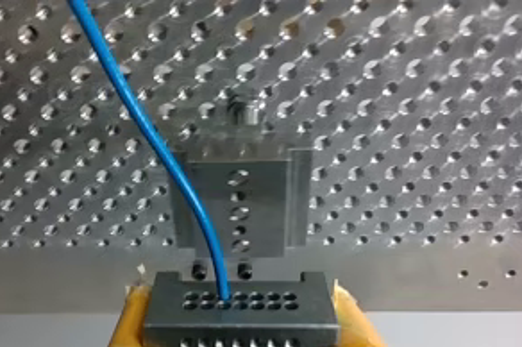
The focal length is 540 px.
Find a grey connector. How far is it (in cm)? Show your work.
Location: (242, 313)
Edge pixels: (143, 316), (336, 316)
Size in pixels = 336 - 143 = 193 px
Real size ≈ 4.1 cm
Depth = focal length * real size / size in pixels = 540 * 4.1 / 193 = 11.5 cm
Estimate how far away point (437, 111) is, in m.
0.27
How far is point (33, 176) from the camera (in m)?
0.30
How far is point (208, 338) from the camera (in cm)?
11.2
